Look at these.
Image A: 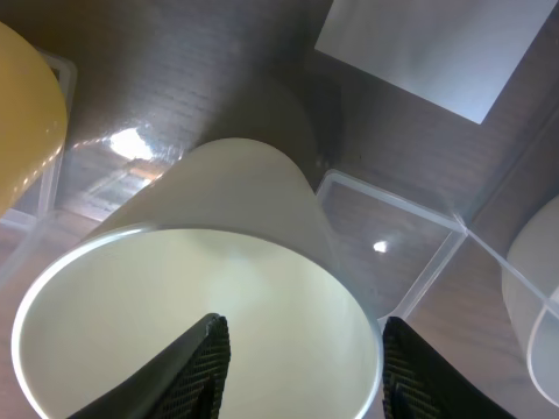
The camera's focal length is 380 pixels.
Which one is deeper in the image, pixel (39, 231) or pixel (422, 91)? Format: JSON {"answer": "pixel (39, 231)"}
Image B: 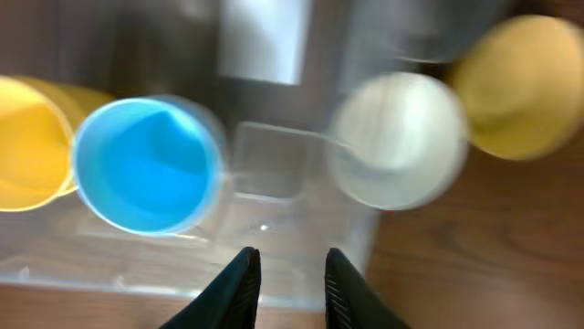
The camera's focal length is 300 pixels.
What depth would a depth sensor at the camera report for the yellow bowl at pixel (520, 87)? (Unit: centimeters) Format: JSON {"answer_cm": 30.2}
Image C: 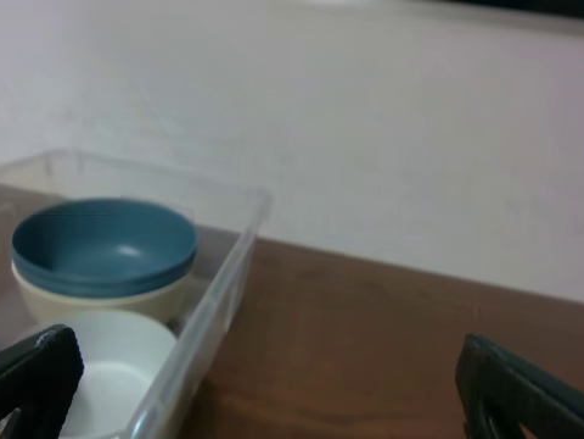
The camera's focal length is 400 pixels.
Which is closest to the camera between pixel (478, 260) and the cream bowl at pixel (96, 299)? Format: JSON {"answer": "cream bowl at pixel (96, 299)"}
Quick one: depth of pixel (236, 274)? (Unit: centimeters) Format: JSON {"answer_cm": 31.7}
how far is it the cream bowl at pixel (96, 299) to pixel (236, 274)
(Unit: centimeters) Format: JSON {"answer_cm": 11.4}
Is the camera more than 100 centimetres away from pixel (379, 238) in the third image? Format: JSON {"answer": false}
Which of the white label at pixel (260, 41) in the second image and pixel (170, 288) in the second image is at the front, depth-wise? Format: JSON {"answer": "white label at pixel (260, 41) in the second image"}
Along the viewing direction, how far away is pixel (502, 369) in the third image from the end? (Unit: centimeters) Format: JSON {"answer_cm": 21.4}
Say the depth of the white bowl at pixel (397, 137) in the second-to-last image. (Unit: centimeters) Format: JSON {"answer_cm": 30.2}
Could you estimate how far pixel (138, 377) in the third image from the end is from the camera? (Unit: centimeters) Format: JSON {"answer_cm": 6.8}
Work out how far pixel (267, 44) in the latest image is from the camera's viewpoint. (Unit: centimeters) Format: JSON {"answer_cm": 53.4}
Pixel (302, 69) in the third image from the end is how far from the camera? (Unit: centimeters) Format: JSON {"answer_cm": 13.8}
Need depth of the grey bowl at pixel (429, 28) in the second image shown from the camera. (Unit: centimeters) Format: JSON {"answer_cm": 28.1}
